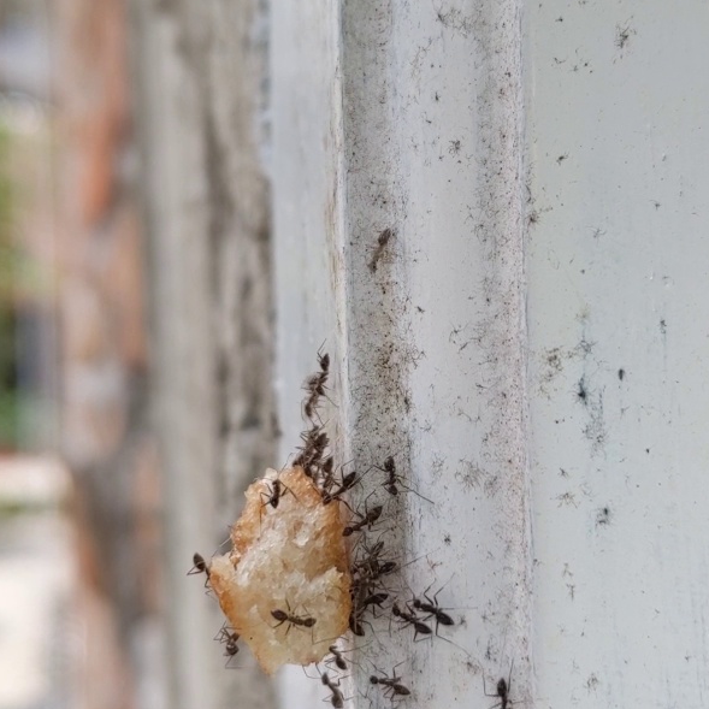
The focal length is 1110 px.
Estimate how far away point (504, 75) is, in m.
0.075
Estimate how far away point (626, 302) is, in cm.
7.3
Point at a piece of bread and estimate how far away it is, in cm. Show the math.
Location: (285, 572)
Endpoints: (285, 468), (285, 662)
Span in the image = 662 - 468 = 194 px
True span ≈ 1.4 cm
Distance from the camera = focal length · true span / span in the image = 1110 · 1.4 / 194 = 8.0 cm
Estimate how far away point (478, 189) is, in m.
0.076
